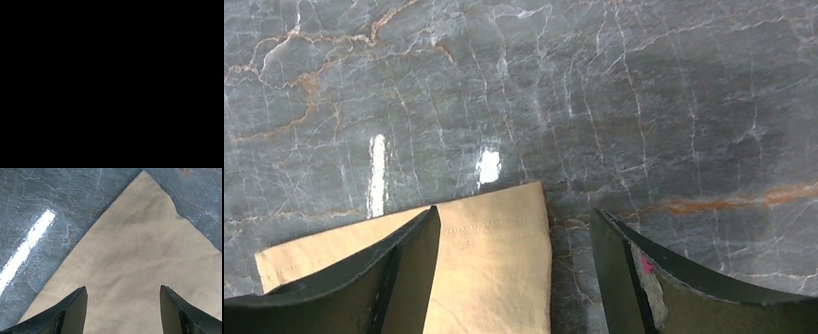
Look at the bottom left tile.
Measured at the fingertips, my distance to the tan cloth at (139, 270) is 10 cm.
